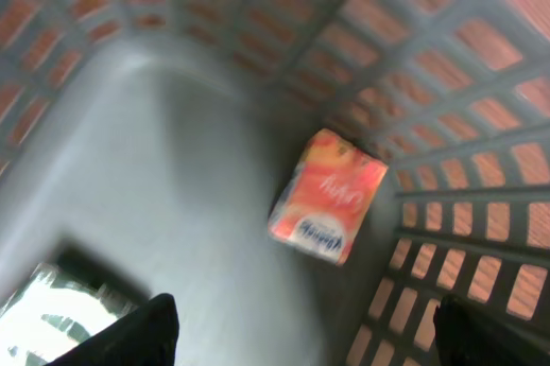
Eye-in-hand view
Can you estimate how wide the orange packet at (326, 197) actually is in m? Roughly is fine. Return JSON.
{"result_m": 0.05}

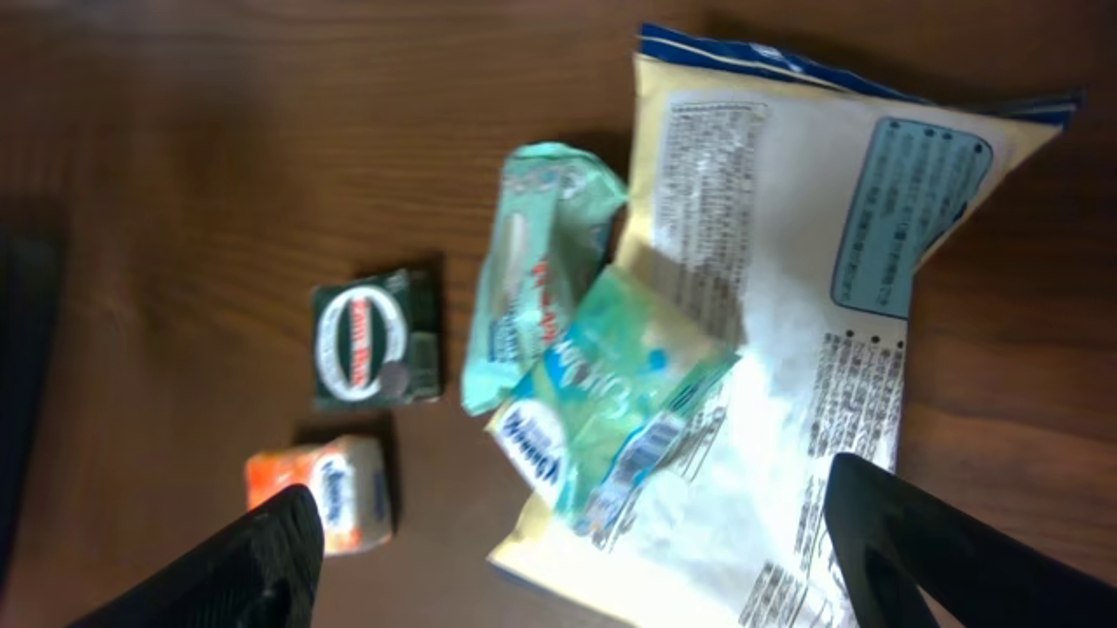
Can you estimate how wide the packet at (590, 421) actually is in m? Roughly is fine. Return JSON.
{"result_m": 0.05}

